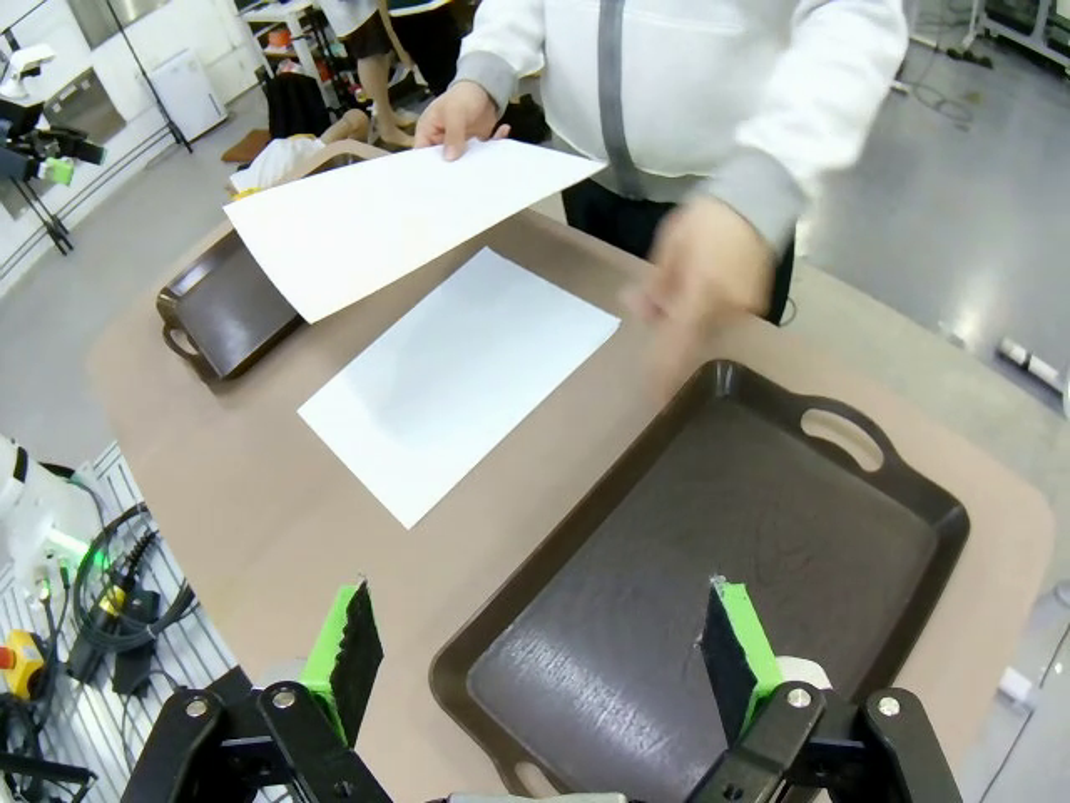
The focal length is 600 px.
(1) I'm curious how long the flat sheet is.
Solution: 11.8 in.
